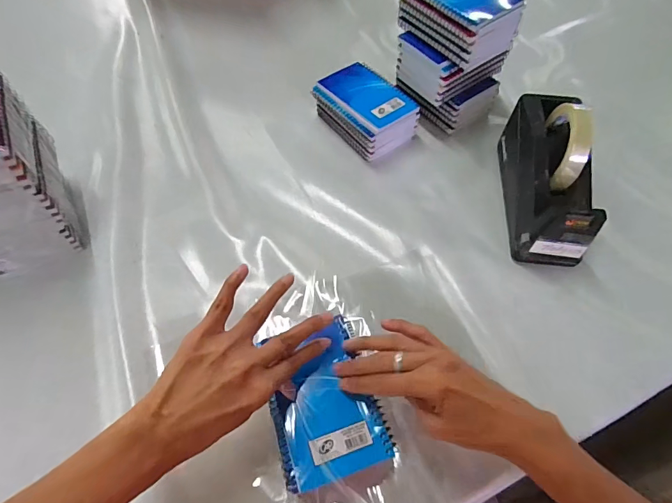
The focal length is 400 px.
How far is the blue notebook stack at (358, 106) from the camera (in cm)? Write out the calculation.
Edge pixels: (329, 74), (403, 144)
Real size ≈ 14.7 cm
Size in the image = √((403 - 329)² + (144 - 74)²) = 102 px
Distance from the camera = focal length · real size / size in the image = 400 · 14.7 / 102 = 57.6 cm
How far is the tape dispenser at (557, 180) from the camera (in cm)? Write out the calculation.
Edge pixels: (539, 94), (562, 266)
Real size ≈ 21.0 cm
Size in the image = √((562 - 539)² + (266 - 94)²) = 174 px
Distance from the camera = focal length · real size / size in the image = 400 · 21.0 / 174 = 48.3 cm
